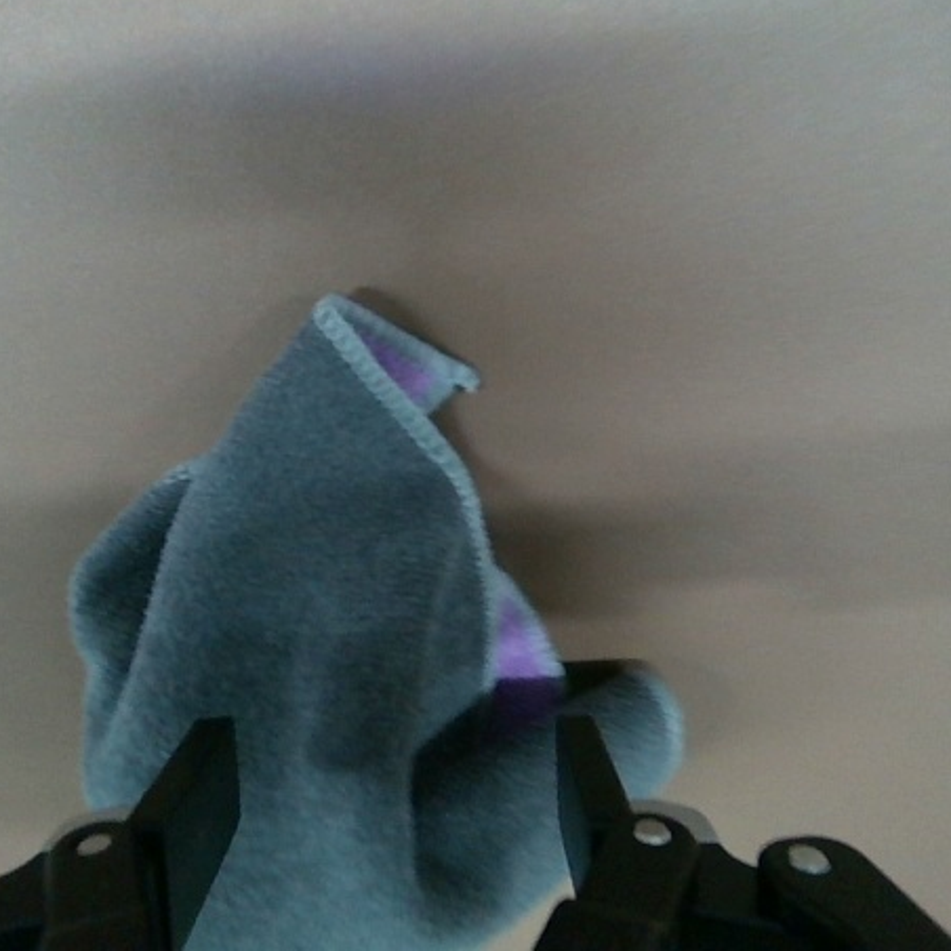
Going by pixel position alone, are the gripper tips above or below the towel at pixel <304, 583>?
below

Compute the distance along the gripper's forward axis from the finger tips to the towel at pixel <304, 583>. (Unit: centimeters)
1.7

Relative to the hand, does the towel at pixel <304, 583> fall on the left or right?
left

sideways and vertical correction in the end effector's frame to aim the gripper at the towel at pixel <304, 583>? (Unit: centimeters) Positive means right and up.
[-2.1, 2.9]

